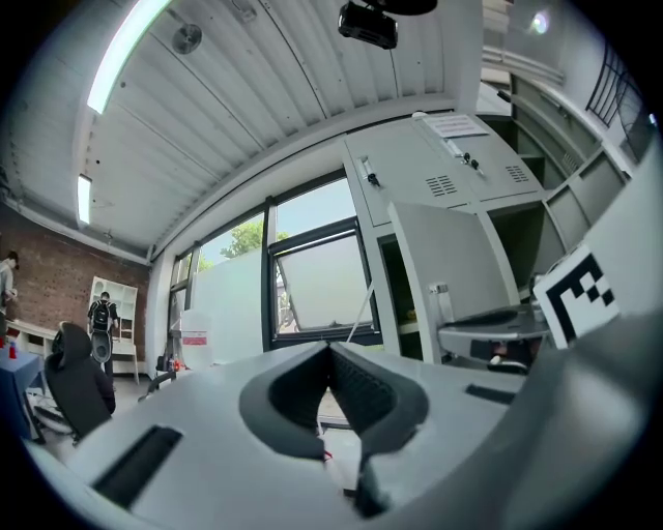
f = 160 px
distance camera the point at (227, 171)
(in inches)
The point at (227, 171) sits about 59.0 in away.
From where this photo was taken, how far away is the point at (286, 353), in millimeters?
Around 86 mm.
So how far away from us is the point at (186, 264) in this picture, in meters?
Close to 2.233 m.
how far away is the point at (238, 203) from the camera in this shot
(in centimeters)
166.8 cm.
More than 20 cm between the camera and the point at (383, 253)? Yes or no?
Yes
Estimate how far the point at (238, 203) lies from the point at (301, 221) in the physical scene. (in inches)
About 34.4 in, straight-line.
